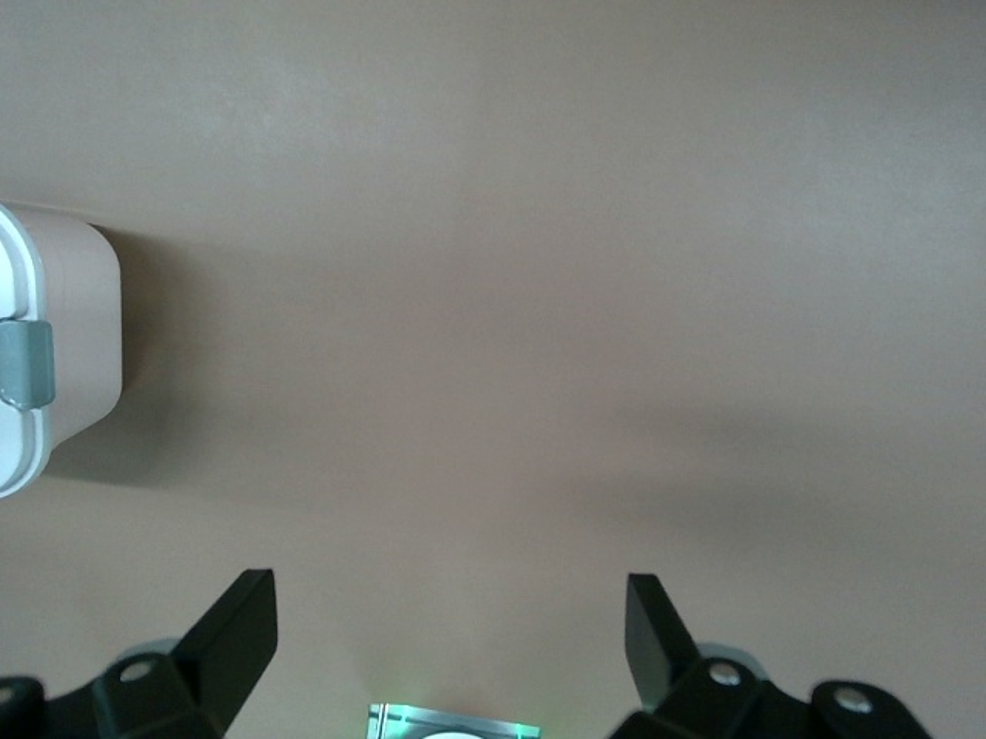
Pointing the fingers straight at the lid calls for a shift of 32 cm left and 6 cm up.
The approach depth from the fingertips to the lid is about 26 cm.
